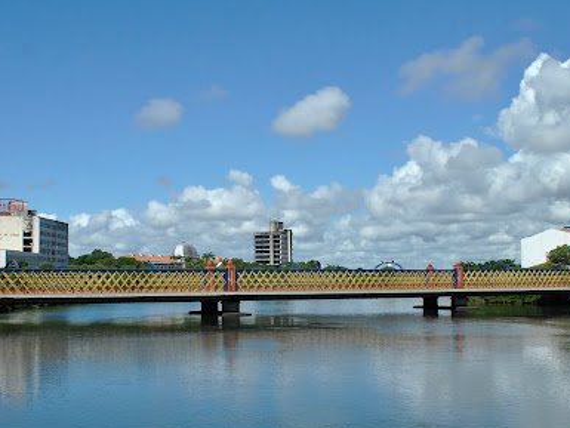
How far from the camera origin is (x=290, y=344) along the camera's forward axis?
168 ft

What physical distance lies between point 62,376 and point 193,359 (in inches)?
338

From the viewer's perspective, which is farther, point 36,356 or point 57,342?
point 57,342

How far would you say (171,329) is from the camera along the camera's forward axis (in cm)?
6379

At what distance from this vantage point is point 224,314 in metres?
76.7

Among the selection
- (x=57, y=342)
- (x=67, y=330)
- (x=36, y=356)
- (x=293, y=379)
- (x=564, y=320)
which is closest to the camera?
(x=293, y=379)

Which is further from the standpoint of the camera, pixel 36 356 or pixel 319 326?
pixel 319 326

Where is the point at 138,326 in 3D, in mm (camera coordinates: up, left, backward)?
(-9305, 12098, -67575)

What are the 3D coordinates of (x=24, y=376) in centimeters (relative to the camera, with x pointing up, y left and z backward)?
(-704, 1124, -3501)

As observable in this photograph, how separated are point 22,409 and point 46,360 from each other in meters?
14.4

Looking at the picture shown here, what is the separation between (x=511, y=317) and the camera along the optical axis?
7851cm

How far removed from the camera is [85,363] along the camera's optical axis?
1587 inches

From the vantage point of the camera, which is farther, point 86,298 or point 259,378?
point 86,298

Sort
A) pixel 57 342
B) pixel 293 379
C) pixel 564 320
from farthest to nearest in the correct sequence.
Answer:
pixel 564 320 → pixel 57 342 → pixel 293 379

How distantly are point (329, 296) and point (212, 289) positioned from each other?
35.2ft

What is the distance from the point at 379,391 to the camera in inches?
1226

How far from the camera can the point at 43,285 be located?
71.4 metres

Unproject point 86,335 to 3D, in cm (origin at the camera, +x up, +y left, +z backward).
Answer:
(-856, 1396, -5740)

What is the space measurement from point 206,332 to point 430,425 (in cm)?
3721

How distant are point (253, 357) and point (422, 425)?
19.0 meters

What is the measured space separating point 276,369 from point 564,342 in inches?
850

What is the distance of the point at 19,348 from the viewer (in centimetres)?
4673

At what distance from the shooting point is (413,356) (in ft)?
143
